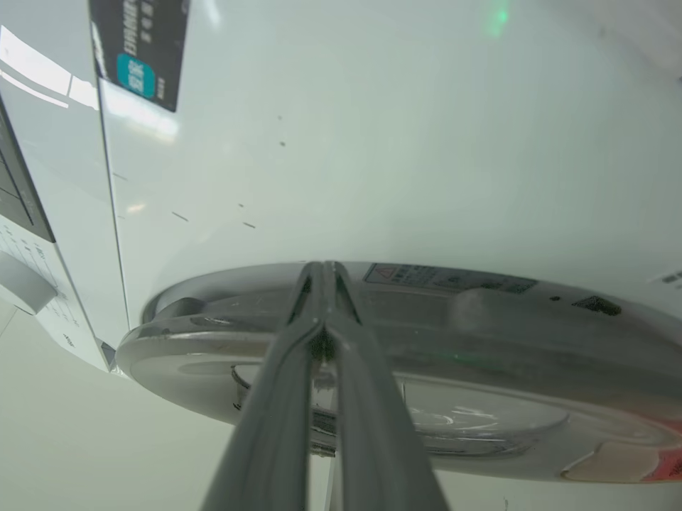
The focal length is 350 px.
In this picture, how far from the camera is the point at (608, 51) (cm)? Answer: The point at (608, 51) sits about 9.0 cm away.
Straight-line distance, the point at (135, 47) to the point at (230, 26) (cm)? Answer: I get 3.2 cm.
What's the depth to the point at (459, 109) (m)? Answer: Roughly 0.104 m from the viewpoint.
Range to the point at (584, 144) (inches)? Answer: It's roughly 4.3 in from the lens.
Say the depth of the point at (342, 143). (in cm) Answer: About 11.7 cm.
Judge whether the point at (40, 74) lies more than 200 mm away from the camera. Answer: No
